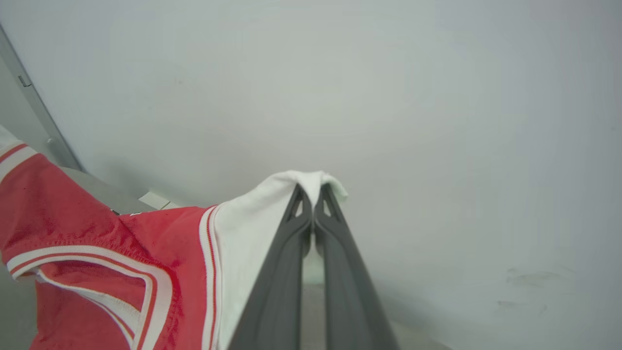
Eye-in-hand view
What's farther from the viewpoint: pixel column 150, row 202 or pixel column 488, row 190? Pixel column 150, row 202.
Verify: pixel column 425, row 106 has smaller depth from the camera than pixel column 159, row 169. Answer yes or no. Yes.
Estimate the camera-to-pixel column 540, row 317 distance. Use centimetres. 47.0cm.
